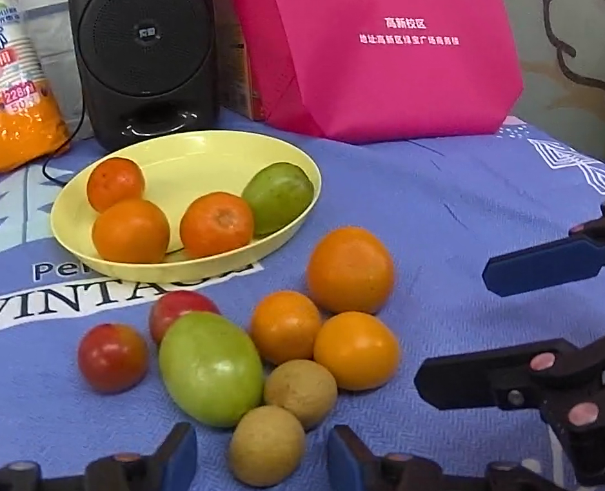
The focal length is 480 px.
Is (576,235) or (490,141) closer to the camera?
(576,235)

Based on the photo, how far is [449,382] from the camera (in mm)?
142

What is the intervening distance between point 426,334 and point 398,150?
0.248 metres

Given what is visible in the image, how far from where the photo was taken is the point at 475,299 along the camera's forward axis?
24.5cm

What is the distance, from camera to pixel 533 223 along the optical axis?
1.037 ft

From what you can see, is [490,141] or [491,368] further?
[490,141]

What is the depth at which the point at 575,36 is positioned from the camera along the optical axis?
0.800m

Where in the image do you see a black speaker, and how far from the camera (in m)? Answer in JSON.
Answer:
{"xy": [140, 23], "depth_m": 0.375}

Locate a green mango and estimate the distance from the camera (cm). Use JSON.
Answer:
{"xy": [209, 368], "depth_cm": 16.5}

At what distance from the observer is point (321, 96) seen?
391 mm

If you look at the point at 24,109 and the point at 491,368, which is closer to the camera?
the point at 491,368

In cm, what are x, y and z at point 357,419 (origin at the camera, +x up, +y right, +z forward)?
(-6.6, 2.2, 17.6)

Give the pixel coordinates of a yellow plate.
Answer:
(295, 158)

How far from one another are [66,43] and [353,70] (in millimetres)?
317

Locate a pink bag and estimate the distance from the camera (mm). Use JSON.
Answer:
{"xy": [366, 10], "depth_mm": 422}

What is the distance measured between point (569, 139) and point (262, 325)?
980 millimetres

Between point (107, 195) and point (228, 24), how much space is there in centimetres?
27.3

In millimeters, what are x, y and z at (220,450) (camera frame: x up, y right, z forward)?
(-74, -29, 162)

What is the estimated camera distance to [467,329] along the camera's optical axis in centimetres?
22.3

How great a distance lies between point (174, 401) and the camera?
0.171 meters

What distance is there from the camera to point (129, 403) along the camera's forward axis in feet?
0.595

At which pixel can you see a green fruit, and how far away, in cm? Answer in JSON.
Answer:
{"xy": [280, 197], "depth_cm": 28.2}
